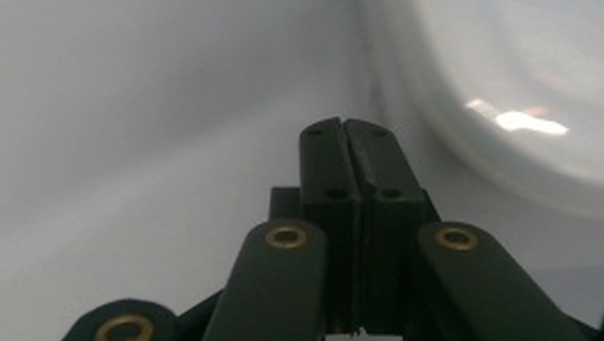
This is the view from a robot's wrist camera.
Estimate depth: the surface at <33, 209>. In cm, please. approx. 13 centimeters
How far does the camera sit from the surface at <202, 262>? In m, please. approx. 0.12 meters
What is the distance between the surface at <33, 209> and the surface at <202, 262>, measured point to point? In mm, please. approx. 47 millimeters
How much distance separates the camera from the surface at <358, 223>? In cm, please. approx. 8 centimeters
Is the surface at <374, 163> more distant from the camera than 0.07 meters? yes
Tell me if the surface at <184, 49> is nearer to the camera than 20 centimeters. yes
